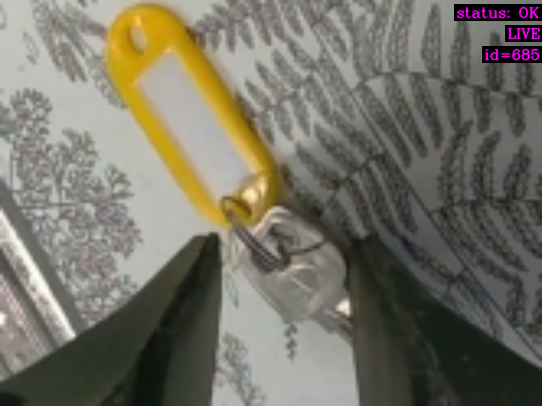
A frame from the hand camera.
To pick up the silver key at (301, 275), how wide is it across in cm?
2.3cm.
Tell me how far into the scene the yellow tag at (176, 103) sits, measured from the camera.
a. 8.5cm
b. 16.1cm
b
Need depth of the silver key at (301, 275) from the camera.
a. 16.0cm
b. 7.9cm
a
